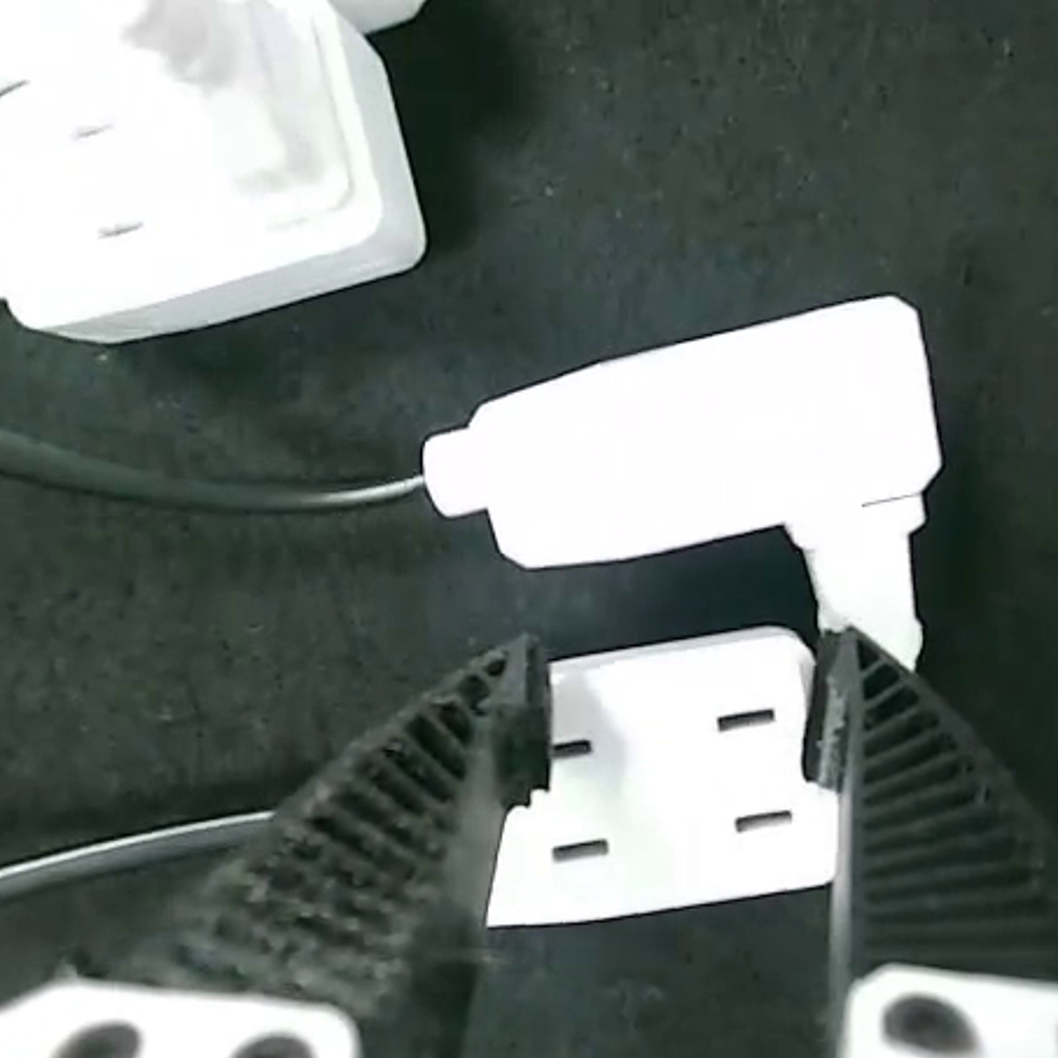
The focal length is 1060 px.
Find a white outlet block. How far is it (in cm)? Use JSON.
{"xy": [662, 799], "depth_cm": 13.1}
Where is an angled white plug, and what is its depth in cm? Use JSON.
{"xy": [708, 461], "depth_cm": 11.2}
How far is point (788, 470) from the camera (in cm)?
11.2
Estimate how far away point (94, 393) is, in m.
0.142
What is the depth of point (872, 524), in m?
0.117
